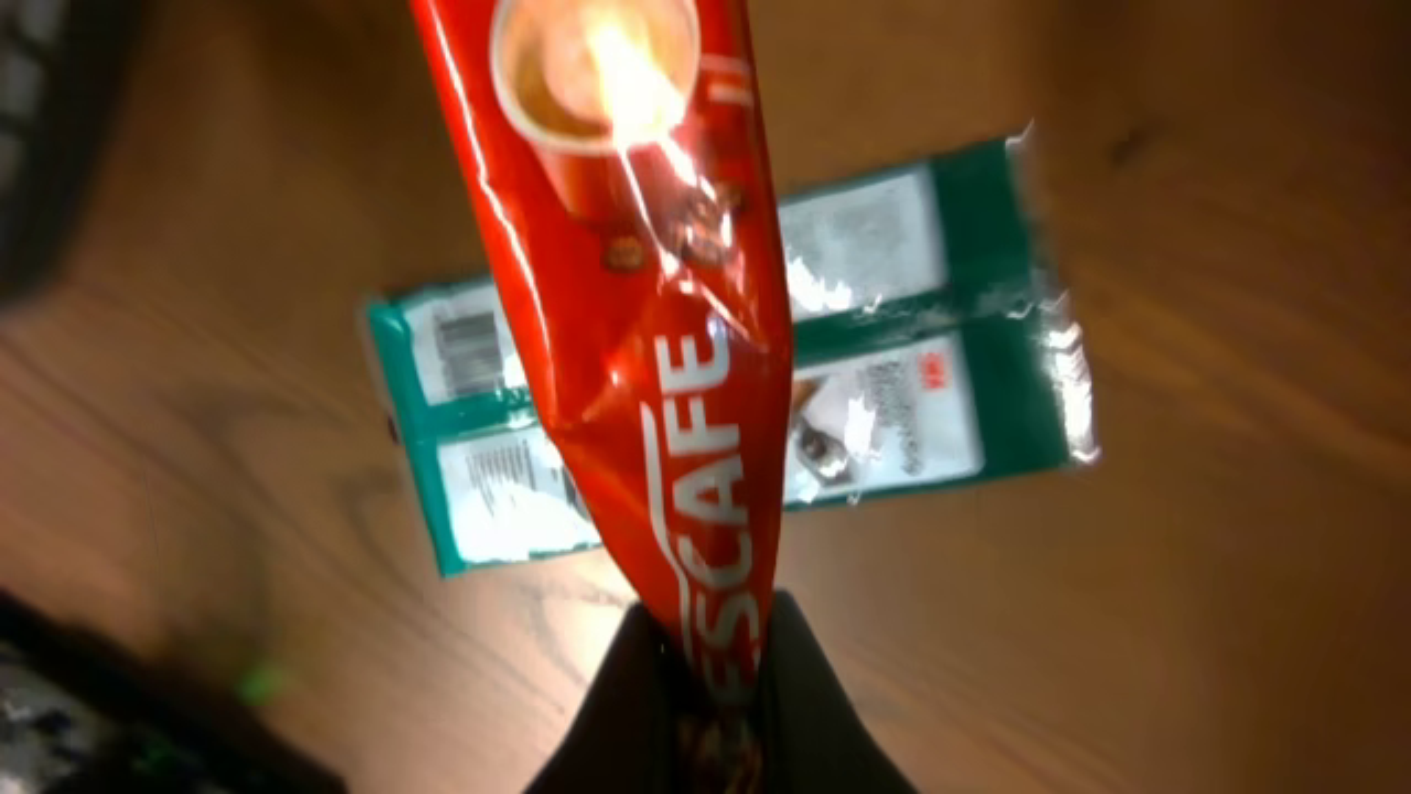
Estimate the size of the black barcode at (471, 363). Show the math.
Real size ≈ 3.8 cm
Edges: (462, 315), (478, 393)
Size in pixels = √((478 - 462)² + (393 - 315)²) = 80 px
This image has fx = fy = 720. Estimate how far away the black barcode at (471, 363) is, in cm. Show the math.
Depth = focal length × real size / size in pixels = 720 × 3.8 / 80 = 34.2 cm
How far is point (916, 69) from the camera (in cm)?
29.4
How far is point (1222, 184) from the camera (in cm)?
27.8
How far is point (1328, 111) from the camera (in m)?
0.269
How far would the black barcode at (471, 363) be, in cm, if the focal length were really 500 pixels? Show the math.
Depth = focal length × real size / size in pixels = 500 × 3.8 / 80 = 23.8 cm
